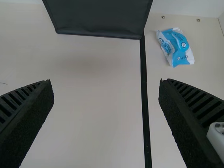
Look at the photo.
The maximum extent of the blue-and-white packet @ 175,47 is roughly 131 mm.
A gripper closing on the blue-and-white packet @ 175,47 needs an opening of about 82 mm.
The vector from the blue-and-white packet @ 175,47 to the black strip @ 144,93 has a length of 169 mm.
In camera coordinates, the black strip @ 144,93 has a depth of 455 mm.
